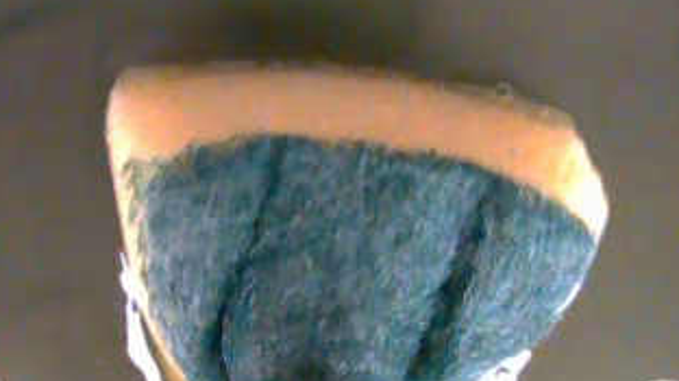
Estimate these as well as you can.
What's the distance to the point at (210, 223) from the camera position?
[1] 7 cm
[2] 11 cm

[1]

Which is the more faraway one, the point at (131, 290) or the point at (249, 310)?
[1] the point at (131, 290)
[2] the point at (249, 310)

[1]

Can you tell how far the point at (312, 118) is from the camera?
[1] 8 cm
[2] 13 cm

[1]

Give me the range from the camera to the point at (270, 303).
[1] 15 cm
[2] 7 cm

[2]

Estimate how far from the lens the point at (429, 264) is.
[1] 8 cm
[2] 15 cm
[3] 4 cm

[1]

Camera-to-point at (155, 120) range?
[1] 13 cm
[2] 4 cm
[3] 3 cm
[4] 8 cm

[4]

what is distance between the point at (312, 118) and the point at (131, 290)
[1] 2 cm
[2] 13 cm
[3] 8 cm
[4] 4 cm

[4]

